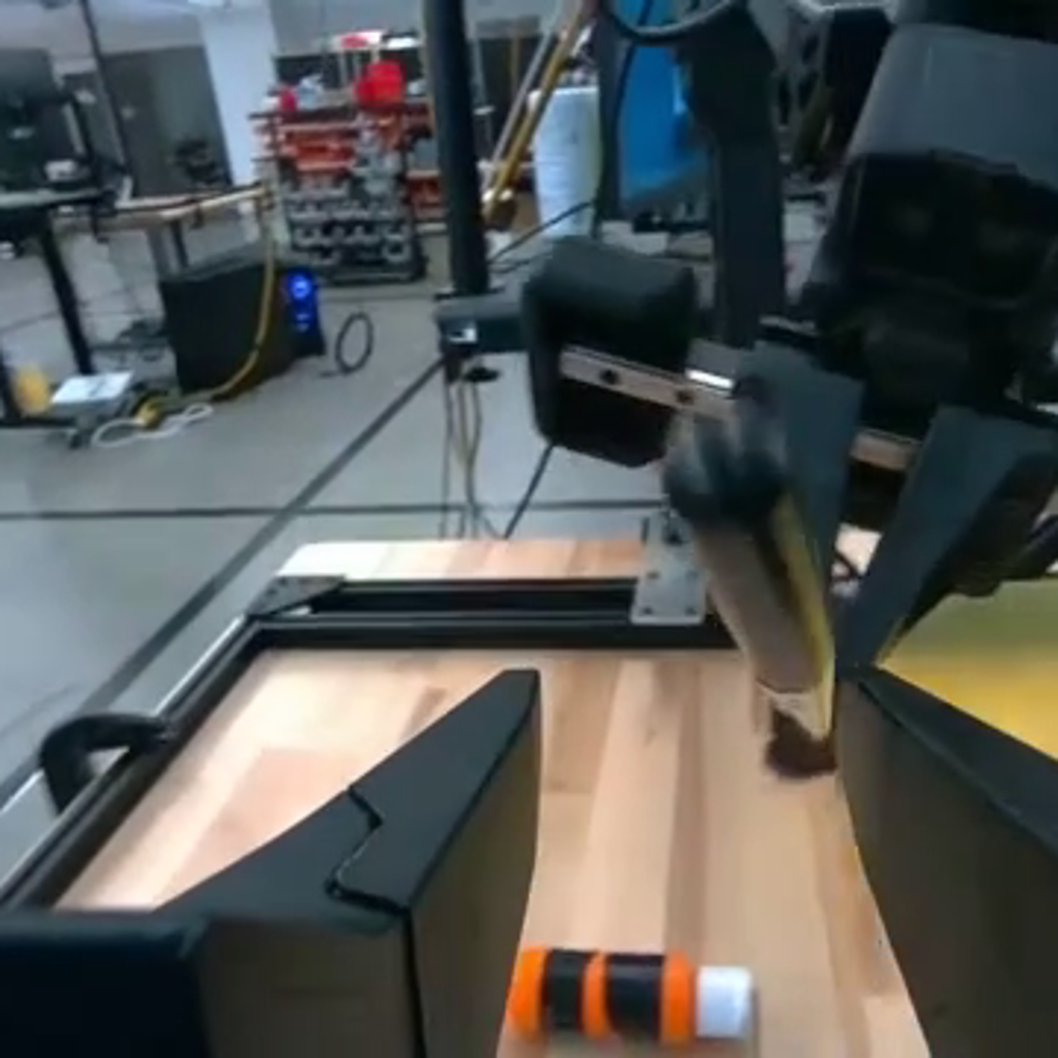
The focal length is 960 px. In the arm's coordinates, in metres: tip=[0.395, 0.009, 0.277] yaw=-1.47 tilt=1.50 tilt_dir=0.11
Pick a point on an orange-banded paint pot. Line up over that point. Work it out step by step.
Orange-banded paint pot: at (624, 991)
Going straight down, the gripper lands: below the image
Error right in the image ≈ -0.026 m
Error up in the image ≈ 0.187 m
Image right, in the arm's axes = (cos(yaw), sin(yaw)) = (cos(-1.47), sin(-1.47)) = (0.101, -0.995)
Image up, in the arm's axes = (-sin(yaw), cos(yaw)) = (0.995, 0.101)
Move = error right × image right + error up × image up = -0.026 × (0.101, -0.995) + 0.187 × (0.995, 0.101) = (0.183, 0.045) m
Goal = tip + move = (0.395, 0.009) + (0.183, 0.045) = (0.578, 0.054) m
Length of the move = √(0.183² + 0.045²) = 0.188 m
Lined up before moving (within 0.02 m)? 0.188 ≥ 0.02, so no
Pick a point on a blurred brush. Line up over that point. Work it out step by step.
Blurred brush: at (759, 574)
Going straight down, the gripper lands: below the image
Error right in the image ≈ 0.011 m
Error up in the image ≈ 0.027 m
Image right, in the arm's axes = (cos(yaw), sin(yaw)) = (cos(-1.47), sin(-1.47)) = (0.101, -0.995)
Image up, in the arm's axes = (-sin(yaw), cos(yaw)) = (0.995, 0.101)
Move = error right × image right + error up × image up = 0.011 × (0.101, -0.995) + 0.027 × (0.995, 0.101) = (0.028, -0.008) m
Goal = tip + move = (0.395, 0.009) + (0.028, -0.008) = (0.423, 0.001) m
Length of the move = √(0.028² + (-0.008)²) = 0.029 m
Lined up before moving (within 0.02 m)? 0.029 ≥ 0.02, so no
